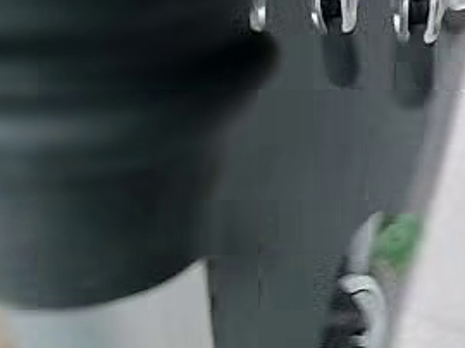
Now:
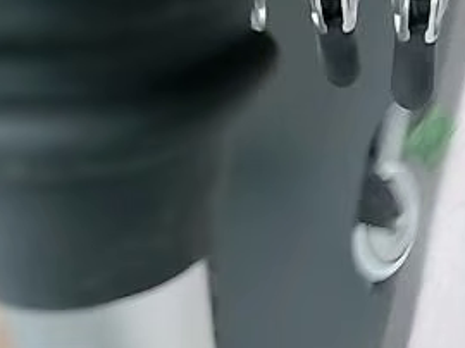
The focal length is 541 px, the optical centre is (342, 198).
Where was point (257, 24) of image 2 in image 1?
on the gripper
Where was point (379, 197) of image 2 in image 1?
[345, 314]
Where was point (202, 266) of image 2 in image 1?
on the gripper
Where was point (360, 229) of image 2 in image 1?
out of view
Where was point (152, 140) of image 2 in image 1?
on the gripper
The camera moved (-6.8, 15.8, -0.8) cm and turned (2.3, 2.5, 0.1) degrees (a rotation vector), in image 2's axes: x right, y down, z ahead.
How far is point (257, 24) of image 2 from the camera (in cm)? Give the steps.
In image 1: it moves with the camera, so can't triangulate
Estimated depth ≈ 6.5 cm
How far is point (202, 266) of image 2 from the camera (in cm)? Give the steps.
In image 1: it moves with the camera, so can't triangulate
Estimated depth ≈ 6.9 cm
